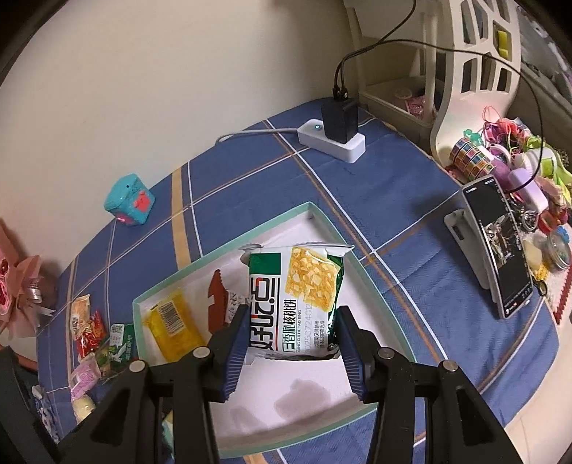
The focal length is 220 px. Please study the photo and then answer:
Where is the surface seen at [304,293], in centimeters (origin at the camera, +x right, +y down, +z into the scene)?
(0.9, 3.1, 11.1)

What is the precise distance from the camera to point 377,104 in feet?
1.40

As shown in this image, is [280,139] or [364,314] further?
[280,139]

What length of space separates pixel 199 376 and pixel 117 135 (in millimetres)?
501

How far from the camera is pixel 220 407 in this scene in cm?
18.6

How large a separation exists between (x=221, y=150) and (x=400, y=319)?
44.1 cm

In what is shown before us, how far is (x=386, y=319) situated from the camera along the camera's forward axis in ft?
0.62

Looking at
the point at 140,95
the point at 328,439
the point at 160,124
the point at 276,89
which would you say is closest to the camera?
the point at 328,439

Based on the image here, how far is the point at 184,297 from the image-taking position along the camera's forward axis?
270 millimetres

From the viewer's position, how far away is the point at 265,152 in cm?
39.4

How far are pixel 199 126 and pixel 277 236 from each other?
325mm

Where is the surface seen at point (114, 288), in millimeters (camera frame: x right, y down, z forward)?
(-326, 99, 321)

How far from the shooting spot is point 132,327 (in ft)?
0.85

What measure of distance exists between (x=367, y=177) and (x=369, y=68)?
378 mm

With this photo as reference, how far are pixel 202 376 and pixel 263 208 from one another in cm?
27.2

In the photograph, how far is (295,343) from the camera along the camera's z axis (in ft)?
0.34

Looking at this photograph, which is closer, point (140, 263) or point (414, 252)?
point (414, 252)

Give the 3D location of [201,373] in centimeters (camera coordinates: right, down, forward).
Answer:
(-2.9, 4.8, 6.1)

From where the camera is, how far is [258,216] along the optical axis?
0.32 meters

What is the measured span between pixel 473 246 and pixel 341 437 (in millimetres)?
267

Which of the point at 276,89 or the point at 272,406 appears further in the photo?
the point at 276,89

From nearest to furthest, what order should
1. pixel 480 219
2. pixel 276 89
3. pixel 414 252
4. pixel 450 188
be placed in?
pixel 480 219 < pixel 414 252 < pixel 450 188 < pixel 276 89

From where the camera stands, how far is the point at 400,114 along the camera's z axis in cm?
38.1
